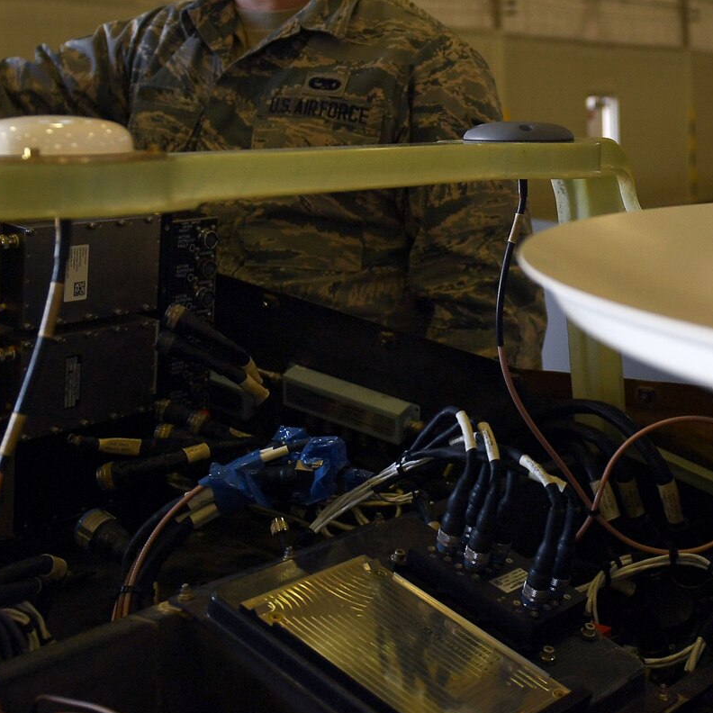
In the comparison between the blue plastic protective wrap @ (302, 479) and the gold-colored metal plate, the closer to the camera is the gold-colored metal plate.
